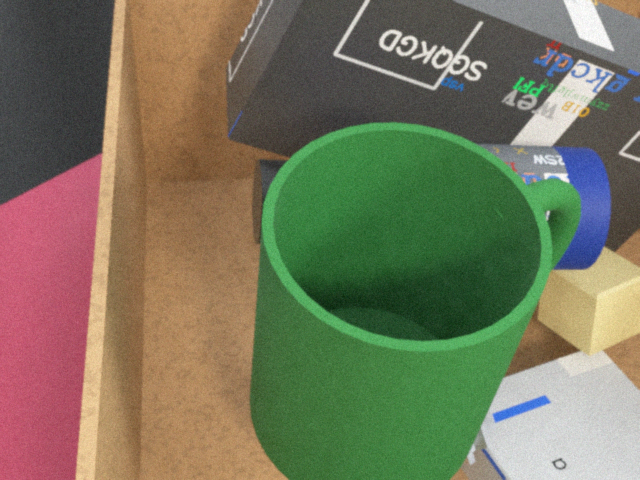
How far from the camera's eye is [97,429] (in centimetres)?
25.6

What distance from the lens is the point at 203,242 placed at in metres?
0.495

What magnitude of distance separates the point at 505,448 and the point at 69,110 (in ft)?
5.526

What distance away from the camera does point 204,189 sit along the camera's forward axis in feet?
1.735

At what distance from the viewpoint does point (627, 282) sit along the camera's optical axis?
39.7 centimetres

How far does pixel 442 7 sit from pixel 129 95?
0.157 meters

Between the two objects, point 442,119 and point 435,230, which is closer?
point 435,230

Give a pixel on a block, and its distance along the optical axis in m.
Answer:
[593,303], 0.392 m

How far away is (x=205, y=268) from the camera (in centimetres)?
48.1

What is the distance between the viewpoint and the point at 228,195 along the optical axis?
52.6 cm

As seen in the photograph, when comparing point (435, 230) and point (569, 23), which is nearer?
point (435, 230)

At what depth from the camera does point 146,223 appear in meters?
0.505

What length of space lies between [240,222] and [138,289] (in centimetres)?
9.4

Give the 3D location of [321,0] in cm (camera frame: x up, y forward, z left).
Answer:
(8.0, 33.3, -0.1)

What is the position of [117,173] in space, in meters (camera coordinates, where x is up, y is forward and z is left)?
(0.024, 0.354, 0.072)

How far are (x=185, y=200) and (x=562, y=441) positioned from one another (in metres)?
0.239

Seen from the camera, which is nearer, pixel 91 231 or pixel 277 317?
pixel 277 317

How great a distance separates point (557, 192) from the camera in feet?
0.985
